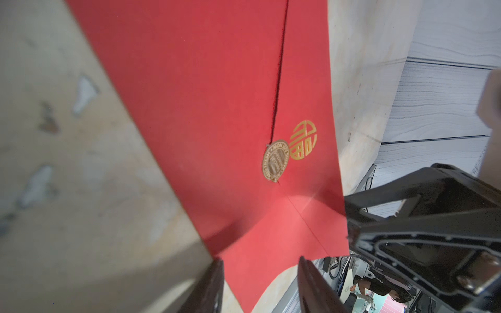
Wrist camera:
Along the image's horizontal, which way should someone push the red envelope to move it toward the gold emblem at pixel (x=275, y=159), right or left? right
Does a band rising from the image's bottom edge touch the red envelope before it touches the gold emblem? no
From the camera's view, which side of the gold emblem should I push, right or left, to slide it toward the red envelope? right
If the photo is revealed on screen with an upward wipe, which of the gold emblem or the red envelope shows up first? the gold emblem
